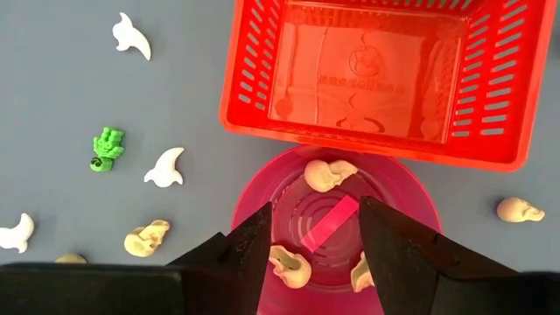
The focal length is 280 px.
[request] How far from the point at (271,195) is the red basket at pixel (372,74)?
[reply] roughly 10.8 cm
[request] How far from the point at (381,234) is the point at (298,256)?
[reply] roughly 12.1 cm
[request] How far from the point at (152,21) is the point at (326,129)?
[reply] roughly 15.6 cm
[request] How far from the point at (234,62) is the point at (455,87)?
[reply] roughly 14.4 cm
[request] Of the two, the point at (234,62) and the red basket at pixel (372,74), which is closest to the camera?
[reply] It looks like the point at (234,62) is nearer.
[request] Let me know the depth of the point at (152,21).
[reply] Roughly 21.5 cm.
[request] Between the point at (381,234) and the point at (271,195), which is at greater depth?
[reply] Probably the point at (271,195).
